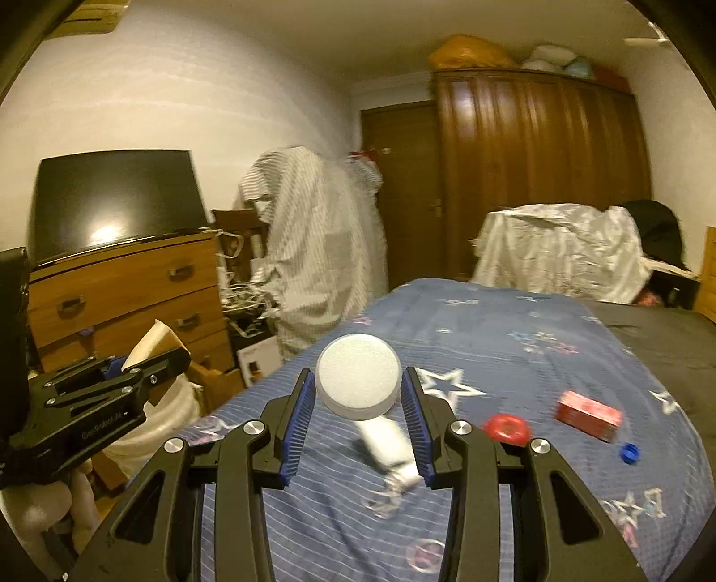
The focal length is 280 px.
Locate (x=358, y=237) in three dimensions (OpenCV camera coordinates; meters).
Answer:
(0.004, -0.477, 1.850)

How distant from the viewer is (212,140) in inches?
46.31

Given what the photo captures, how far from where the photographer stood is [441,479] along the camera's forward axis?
6.2 centimetres

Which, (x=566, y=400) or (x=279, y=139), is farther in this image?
(x=279, y=139)

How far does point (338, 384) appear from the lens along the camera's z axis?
110 mm

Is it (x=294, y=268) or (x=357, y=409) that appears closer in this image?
(x=357, y=409)

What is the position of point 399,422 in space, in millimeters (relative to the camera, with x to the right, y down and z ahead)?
(64, 173, 387)

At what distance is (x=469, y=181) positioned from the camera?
178.2cm

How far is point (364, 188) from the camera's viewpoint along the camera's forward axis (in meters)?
2.223

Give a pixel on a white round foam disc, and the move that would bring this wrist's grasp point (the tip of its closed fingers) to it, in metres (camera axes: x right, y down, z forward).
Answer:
(358, 373), offset (-0.001, -0.009, -0.016)

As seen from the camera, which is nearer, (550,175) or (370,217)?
(550,175)

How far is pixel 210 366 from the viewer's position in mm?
964

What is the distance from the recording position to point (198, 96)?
99.1 centimetres

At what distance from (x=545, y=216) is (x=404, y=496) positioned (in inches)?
61.60

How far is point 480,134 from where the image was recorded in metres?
1.631

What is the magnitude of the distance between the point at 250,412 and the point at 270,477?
37.8 cm

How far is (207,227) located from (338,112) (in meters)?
1.959

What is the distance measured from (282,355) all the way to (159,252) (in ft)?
2.401

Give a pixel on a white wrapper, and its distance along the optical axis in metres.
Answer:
(389, 448), 0.304 metres
